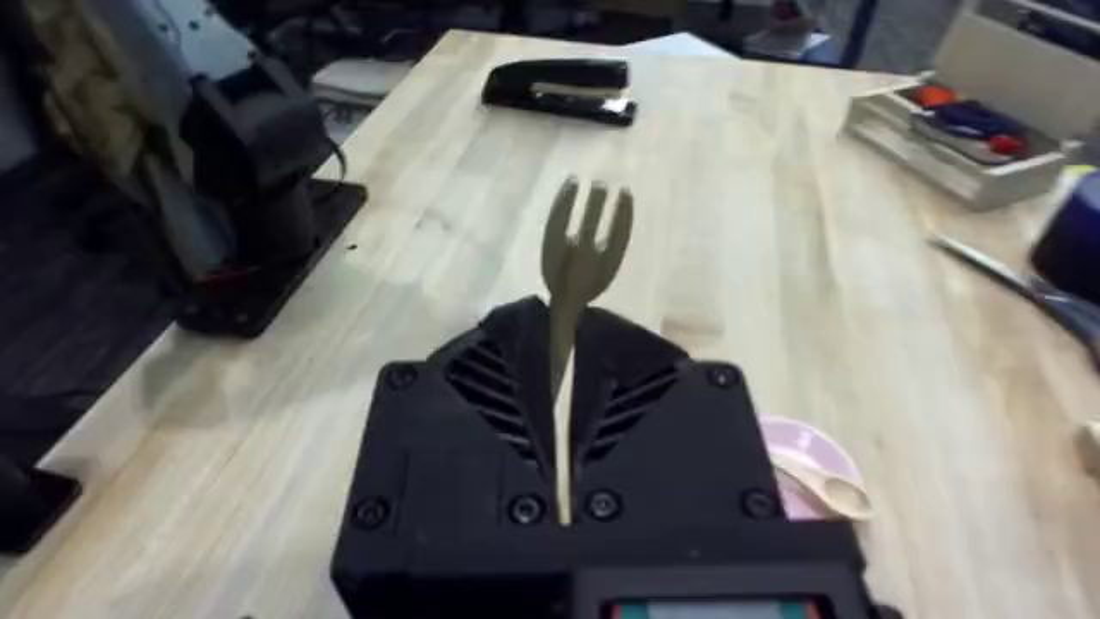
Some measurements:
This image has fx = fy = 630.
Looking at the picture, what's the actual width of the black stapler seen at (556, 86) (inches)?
2.2 inches

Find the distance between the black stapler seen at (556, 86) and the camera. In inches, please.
27.7 inches

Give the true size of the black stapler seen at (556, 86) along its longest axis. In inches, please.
6.0 inches

